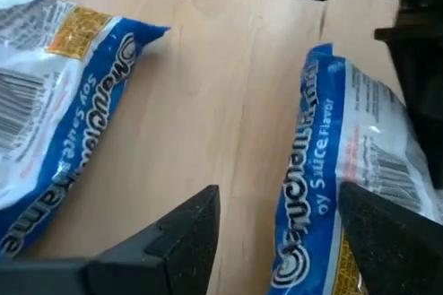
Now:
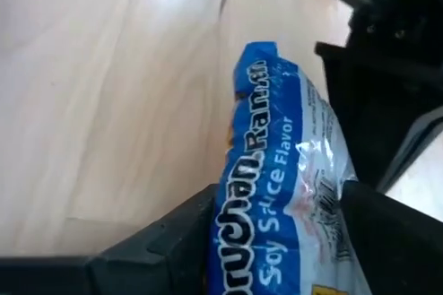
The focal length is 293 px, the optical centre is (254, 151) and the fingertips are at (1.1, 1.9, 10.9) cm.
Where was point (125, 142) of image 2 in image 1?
[260, 142]
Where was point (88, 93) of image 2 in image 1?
[234, 110]
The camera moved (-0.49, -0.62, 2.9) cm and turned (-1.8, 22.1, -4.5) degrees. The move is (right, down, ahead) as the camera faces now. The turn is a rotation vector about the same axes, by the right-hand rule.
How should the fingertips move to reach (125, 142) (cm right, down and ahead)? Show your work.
Match in image 1: (260, 142)
Lens distortion: small
Corrected for the turn = (260, 142) rotated by (1.8, -22.1, 4.5) degrees = (143, 128)
Shift in x = 143 − 125 = 18 px
Pixels from centre = 143 − 254 = -111 px
Depth = (focal length × move right − pixels from centre × move ahead) ÷ shift = (293 × (-0.49) − (-111) × 2.9) ÷ 18 = (-143.57 − (-321.9)) ÷ 18 = 178.33 ÷ 18 = 9.9 cm
Right of the camera = (x − centre x) × depth ÷ focal length = (125 − 254) × 9.9 ÷ 293 = -4.4 cm
Down from the camera = (y − centre y) × depth ÷ focal length = (142 − 151) × 9.9 ÷ 293 = -0.3 cm
Offset = (right, down, depth) − fingertips = (-4.4, -0.3, 9.9) − (1.1, 1.9, 10.9) = (-5.5, -2.2, -1.0) cm
Would closing now pinch that exact spot? no
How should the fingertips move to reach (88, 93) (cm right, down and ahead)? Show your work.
Match in image 1: (234, 110)
Lens distortion: small
Corrected for the turn = (234, 110) rotated by (1.8, -22.1, 4.5) degrees = (115, 89)
Shift in x = 115 − 88 = 27 px
Pixels from centre = 115 − 254 = -139 px
Depth = (focal length × move right − pixels from centre × move ahead) ÷ shift = (293 × (-0.49) − (-139) × 2.9) ÷ 27 = (-143.57 − (-403.1)) ÷ 27 = 259.53 ÷ 27 = 9.6 cm
Right of the camera = (x − centre x) × depth ÷ focal length = (88 − 254) × 9.6 ÷ 293 = -5.4 cm
Down from the camera = (y − centre y) × depth ÷ focal length = (93 − 151) × 9.6 ÷ 293 = -1.9 cm
Offset = (right, down, depth) − fingertips = (-5.4, -1.9, 9.6) − (1.1, 1.9, 10.9) = (-6.5, -3.8, -1.3) cm
Would closing now pinch that exact spot? no
